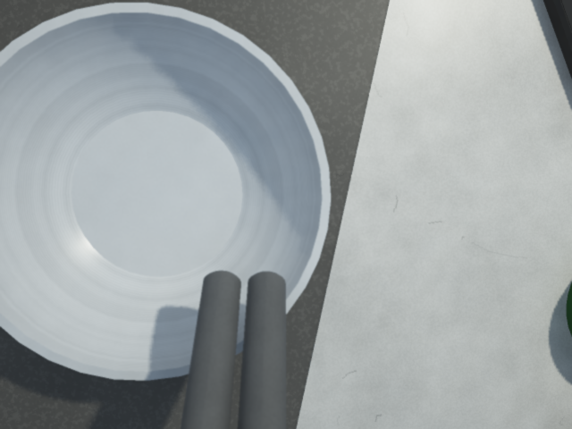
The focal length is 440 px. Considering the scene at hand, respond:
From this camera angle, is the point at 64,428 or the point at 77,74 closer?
the point at 77,74

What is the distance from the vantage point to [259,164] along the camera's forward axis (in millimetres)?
172

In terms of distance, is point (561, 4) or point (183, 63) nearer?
point (183, 63)

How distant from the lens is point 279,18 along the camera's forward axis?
0.179m

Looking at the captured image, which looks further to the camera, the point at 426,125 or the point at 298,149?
the point at 426,125

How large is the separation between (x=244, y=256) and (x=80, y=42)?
0.304 feet

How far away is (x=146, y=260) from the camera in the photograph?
0.174m

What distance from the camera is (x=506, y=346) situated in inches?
7.98

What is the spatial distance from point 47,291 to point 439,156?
0.162 m

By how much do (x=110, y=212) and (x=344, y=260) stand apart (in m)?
0.096

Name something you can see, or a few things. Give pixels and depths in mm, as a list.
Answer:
- bowl (147, 183): 172 mm

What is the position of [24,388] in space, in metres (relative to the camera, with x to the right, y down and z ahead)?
(-0.102, 0.068, 0.174)

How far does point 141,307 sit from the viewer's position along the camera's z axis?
16.7 centimetres

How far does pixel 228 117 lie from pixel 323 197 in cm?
5.0

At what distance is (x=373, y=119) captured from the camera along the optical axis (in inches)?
7.36

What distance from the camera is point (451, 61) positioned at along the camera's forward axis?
19.0 centimetres

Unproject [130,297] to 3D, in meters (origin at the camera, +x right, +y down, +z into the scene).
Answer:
(-0.059, 0.031, 0.169)

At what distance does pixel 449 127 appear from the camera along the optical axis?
19.2 cm
